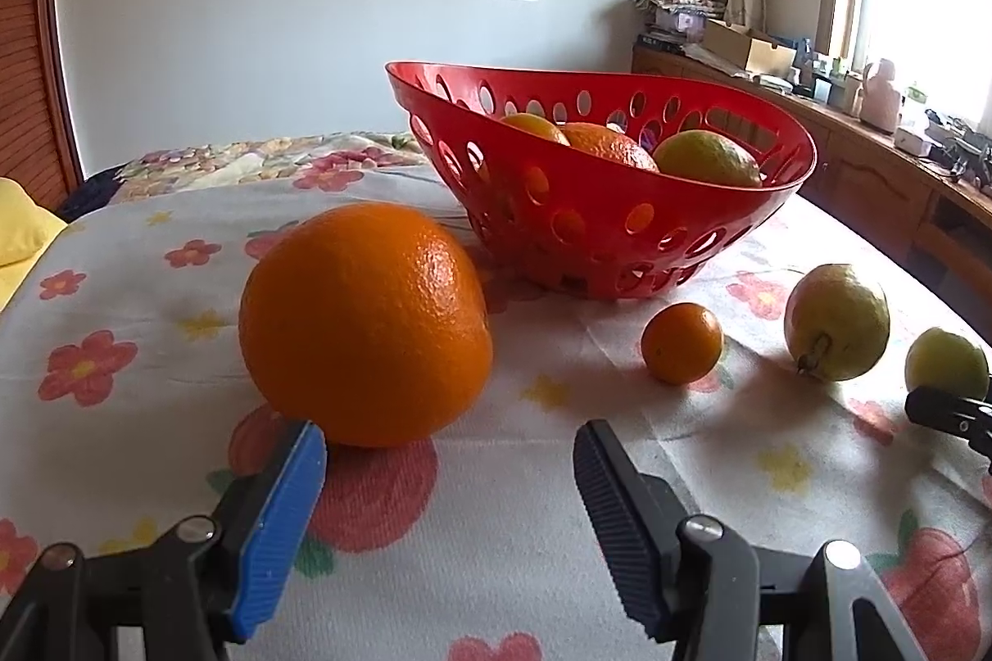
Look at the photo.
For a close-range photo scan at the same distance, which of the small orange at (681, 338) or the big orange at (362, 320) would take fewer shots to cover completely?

the small orange

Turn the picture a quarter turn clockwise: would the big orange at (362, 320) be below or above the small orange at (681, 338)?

above

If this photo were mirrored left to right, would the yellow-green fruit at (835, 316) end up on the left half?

yes

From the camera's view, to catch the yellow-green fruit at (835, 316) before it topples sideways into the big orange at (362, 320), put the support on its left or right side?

left

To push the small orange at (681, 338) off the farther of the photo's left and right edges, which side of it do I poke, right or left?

right

